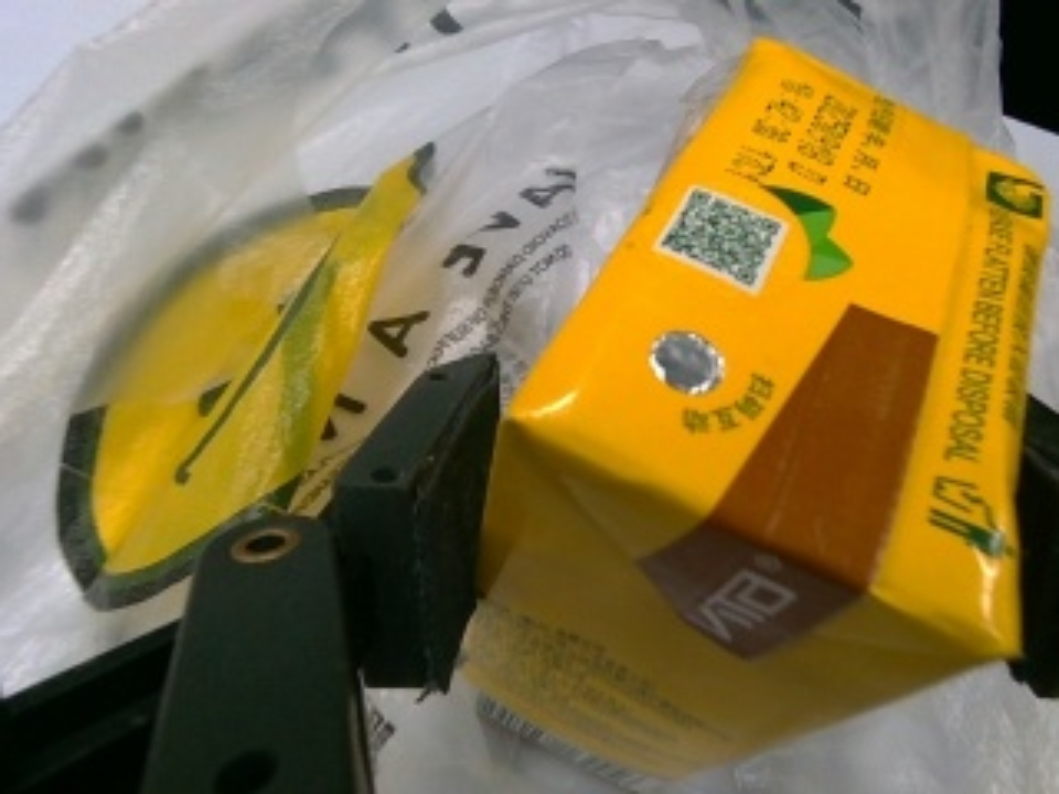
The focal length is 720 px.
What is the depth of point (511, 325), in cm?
17.4
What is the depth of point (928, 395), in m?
0.056
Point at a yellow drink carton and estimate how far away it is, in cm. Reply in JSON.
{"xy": [752, 547], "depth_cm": 4.9}
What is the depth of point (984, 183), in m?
0.077
